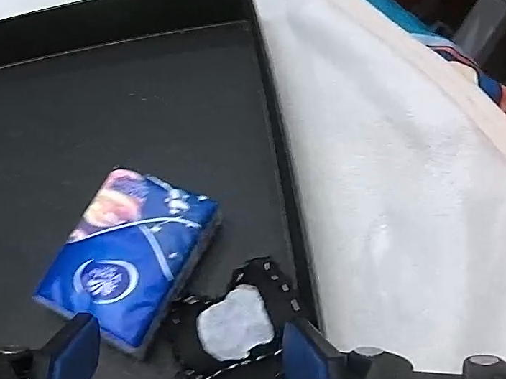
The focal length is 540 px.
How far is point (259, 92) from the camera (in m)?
0.275
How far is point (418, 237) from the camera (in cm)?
21.9
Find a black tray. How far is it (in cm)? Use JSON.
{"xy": [4, 125], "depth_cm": 29.4}
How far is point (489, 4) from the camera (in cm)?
53.3
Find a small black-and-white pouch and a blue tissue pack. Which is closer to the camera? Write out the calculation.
Small black-and-white pouch: at (238, 348), depth ≈ 18.9 cm
Blue tissue pack: at (129, 259), depth ≈ 21.4 cm
Depths: 18.9 < 21.4
Closer to the camera: small black-and-white pouch
